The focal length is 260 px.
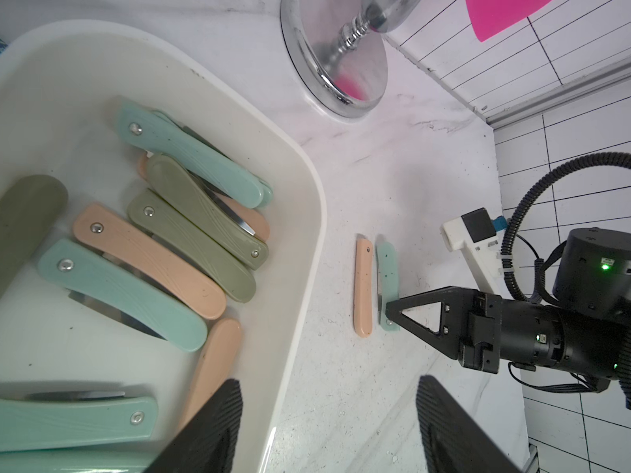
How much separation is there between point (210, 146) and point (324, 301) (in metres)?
0.166

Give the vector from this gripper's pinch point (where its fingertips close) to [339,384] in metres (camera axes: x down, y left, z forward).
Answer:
(0.088, -0.023, 0.170)

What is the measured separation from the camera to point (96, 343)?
0.153 m

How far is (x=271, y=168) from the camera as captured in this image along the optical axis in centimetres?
20.4

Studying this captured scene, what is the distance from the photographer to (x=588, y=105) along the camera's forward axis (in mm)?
572

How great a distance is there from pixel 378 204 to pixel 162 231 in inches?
9.71

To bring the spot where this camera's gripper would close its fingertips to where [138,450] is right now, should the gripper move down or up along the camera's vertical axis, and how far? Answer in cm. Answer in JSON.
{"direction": "down", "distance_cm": 6.6}

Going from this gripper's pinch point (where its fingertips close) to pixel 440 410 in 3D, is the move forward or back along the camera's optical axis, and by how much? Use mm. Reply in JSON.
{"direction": "back", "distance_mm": 20}

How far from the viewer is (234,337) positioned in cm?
19.3

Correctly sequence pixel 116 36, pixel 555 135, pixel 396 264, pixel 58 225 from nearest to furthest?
pixel 116 36 → pixel 58 225 → pixel 396 264 → pixel 555 135

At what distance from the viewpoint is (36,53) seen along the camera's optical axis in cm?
10.6

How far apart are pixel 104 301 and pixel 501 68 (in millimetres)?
707

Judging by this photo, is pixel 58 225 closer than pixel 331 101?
Yes

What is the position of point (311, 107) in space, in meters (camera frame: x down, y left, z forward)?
(-0.130, 0.004, 0.285)

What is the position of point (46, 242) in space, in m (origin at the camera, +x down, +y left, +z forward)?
(0.003, 0.144, 0.144)

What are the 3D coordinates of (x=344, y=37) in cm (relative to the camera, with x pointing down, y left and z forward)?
(-20.5, -3.2, 29.3)

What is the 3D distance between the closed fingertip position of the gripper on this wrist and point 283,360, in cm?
7.1

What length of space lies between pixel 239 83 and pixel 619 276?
1.109 ft

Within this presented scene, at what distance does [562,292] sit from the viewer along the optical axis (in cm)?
23.7

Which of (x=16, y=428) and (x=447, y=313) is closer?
(x=16, y=428)

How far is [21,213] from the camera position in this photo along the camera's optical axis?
13.4 cm

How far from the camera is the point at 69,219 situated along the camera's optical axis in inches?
5.92

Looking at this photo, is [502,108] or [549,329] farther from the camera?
[502,108]

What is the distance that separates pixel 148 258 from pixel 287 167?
0.108 m

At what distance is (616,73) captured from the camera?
527mm

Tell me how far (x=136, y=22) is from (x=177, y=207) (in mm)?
127

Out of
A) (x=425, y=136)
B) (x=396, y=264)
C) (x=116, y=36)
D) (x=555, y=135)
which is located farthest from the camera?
(x=555, y=135)
